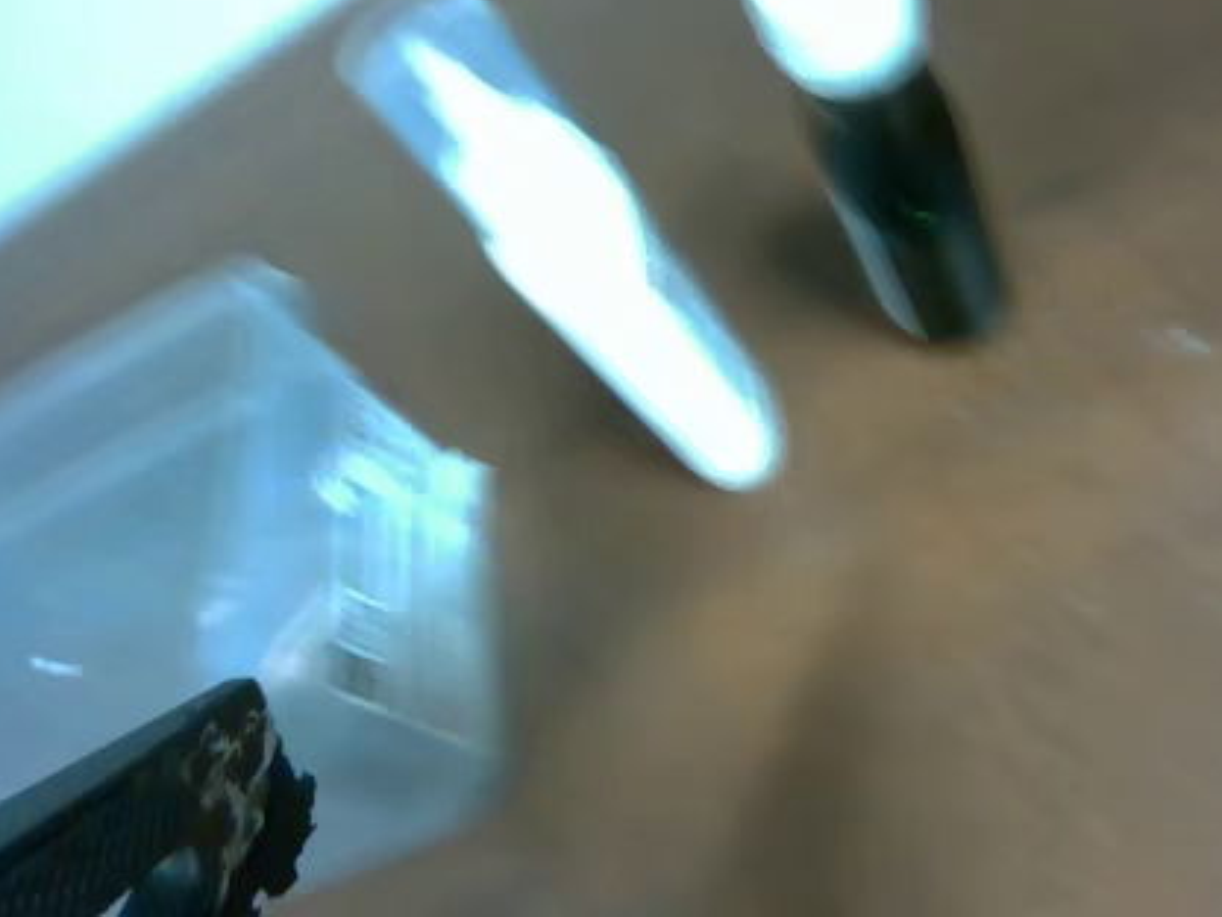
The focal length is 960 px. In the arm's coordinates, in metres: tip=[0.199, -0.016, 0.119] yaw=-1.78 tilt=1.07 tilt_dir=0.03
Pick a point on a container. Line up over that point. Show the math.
Container: at (174, 521)
Where the gripper would land: (992, 882)
Offset right in the image ≈ -0.239 m
Offset up in the image ≈ 0.109 m
Image right, in the arm's axes = (cos(yaw), sin(yaw)) = (cos(-1.78), sin(-1.78)) = (-0.208, -0.978)
Image up, in the arm's axes = (-sin(yaw), cos(yaw)) = (0.978, -0.208)
Move = offset right × image right + offset up × image up = -0.239 × (-0.208, -0.978) + 0.109 × (0.978, -0.208) = (0.156, 0.211) m
Goal = tip + move = (0.199, -0.016) + (0.156, 0.211) = (0.355, 0.195) m
Distance to move = √(0.156² + 0.211²) = 0.262 m
Lined up before moving (within 0.02 m)? 0.262 ≥ 0.02, so no
